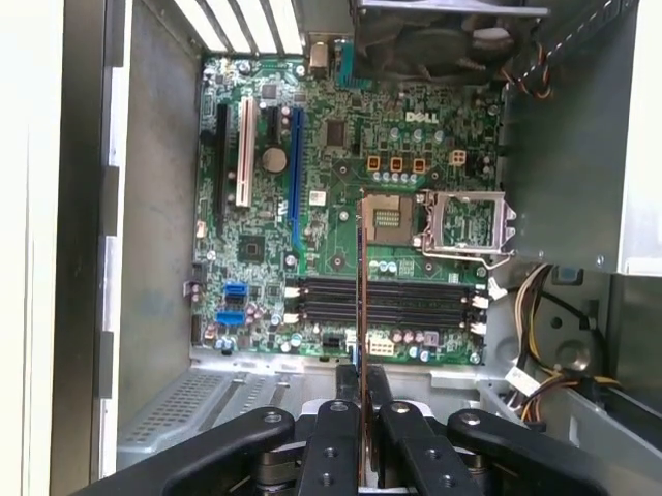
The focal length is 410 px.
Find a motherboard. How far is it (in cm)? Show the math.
Location: (304, 140)
Edges: (334, 359), (350, 45)
Size in the image = √((350 - 334)² + (359 - 45)²) = 314 px
Real size ≈ 24.6 cm
Depth = focal length · real size / size in the image = 410 · 24.6 / 314 = 32.1 cm
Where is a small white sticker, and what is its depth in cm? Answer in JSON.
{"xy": [518, 377], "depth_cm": 31.5}
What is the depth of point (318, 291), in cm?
33.4
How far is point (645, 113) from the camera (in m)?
0.189
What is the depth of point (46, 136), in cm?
16.5
